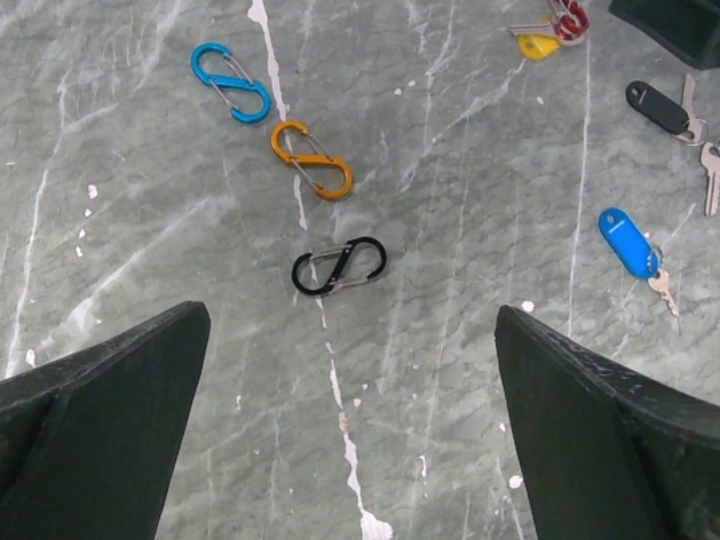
Q: As the wrist camera sees it, which direction, left or right, brings the gripper toward contact with the blue-tagged key seen at column 617, row 227? Return JSON.
A: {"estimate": "right"}
Q: If the small key seen at column 717, row 163 were slid straight up to the top edge of the photo, would it still be in the right half? Return JSON.
A: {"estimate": "yes"}
Q: Compared with the spot now at the image centre, does the small key seen at column 717, row 163 slip out of the picture later or earlier when the camera turns right? Return JSON.
A: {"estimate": "later"}
